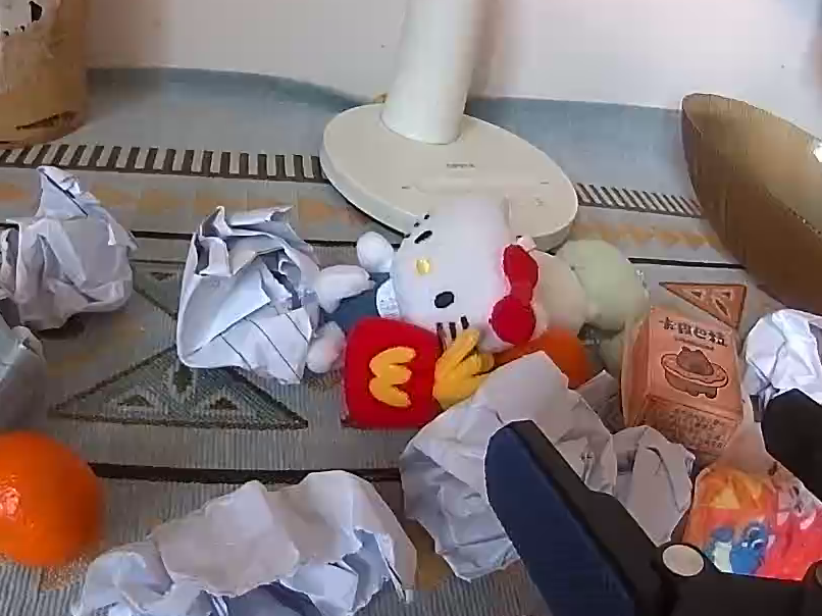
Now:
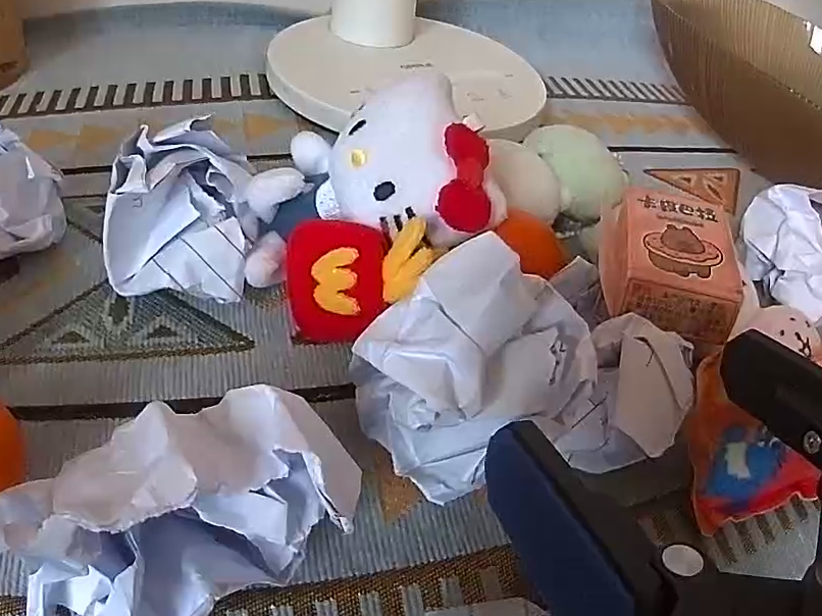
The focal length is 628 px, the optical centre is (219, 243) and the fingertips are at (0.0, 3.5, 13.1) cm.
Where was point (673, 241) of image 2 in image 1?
[687, 362]
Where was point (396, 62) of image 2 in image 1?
[442, 160]
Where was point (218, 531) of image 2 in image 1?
[290, 595]
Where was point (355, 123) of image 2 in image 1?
[421, 233]
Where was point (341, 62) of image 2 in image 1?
[392, 155]
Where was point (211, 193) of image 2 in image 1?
[281, 280]
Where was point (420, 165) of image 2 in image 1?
[479, 280]
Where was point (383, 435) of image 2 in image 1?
[426, 518]
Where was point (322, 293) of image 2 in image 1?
[377, 385]
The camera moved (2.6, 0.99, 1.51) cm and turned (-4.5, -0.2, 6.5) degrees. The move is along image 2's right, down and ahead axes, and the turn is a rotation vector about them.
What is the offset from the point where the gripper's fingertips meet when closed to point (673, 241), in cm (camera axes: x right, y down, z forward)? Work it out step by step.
In image 1: (687, 362)
Lens distortion: too large to triangulate
Estimated depth ≈ 15.8 cm
Right of the camera ≈ 14.1 cm
Down from the camera ≈ -0.1 cm
From the fingertips = (right, down, depth) − fingertips = (14.1, -0.1, 15.8) − (0.0, 3.5, 13.1) = (14.1, -3.6, 2.7) cm
Between the fingers? no
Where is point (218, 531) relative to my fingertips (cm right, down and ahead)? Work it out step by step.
In image 1: (290, 595)
Lens distortion: too large to triangulate
Estimated depth ≈ 11.9 cm
Right of the camera ≈ 0.0 cm
Down from the camera ≈ 5.9 cm
From the fingertips = (right, down, depth) − fingertips = (0.0, 5.9, 11.9) − (0.0, 3.5, 13.1) = (0.0, 2.4, -1.2) cm
Between the fingers? no
